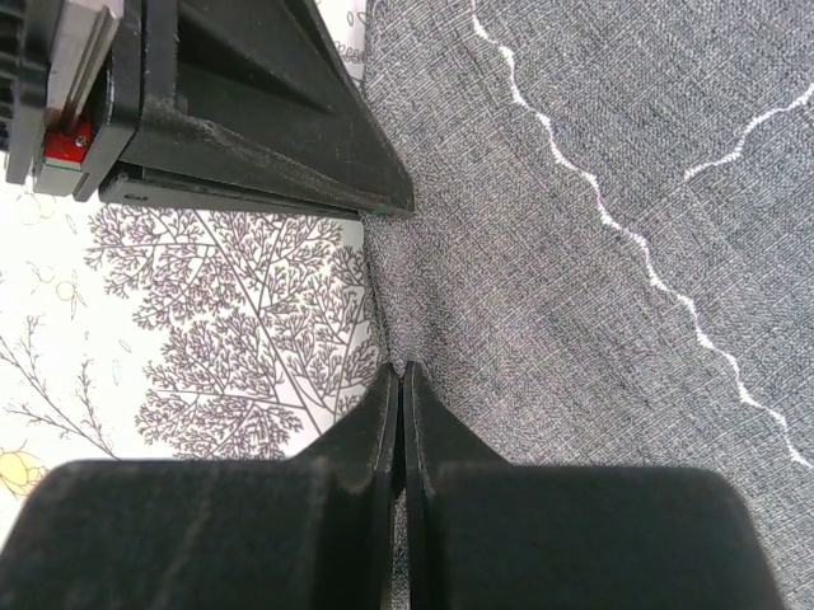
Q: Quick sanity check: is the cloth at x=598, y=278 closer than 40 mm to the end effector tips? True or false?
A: False
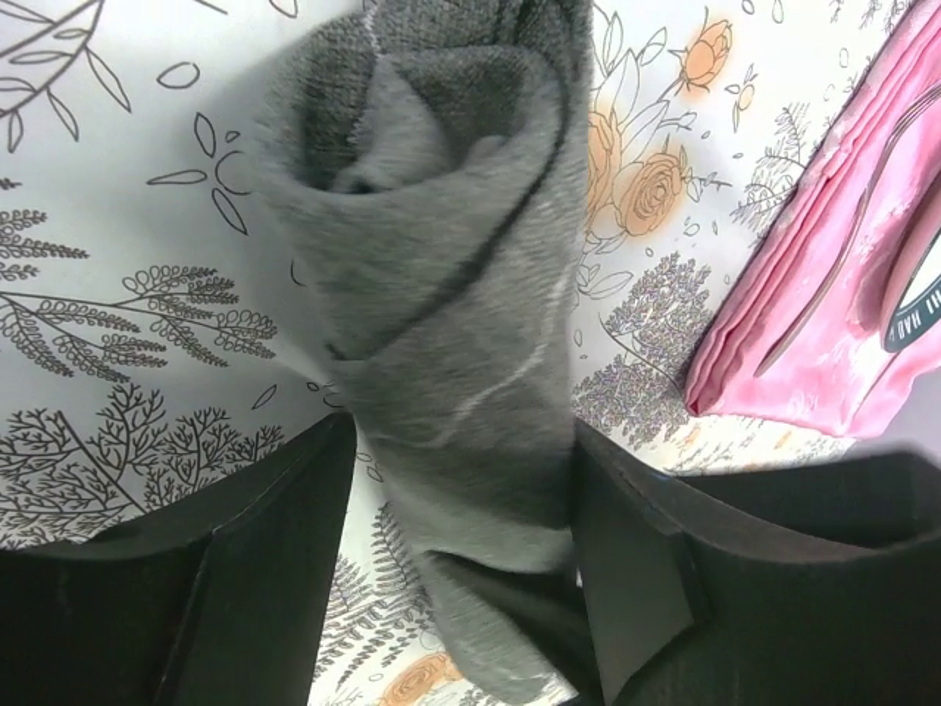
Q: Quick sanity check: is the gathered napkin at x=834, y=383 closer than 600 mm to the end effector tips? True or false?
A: True
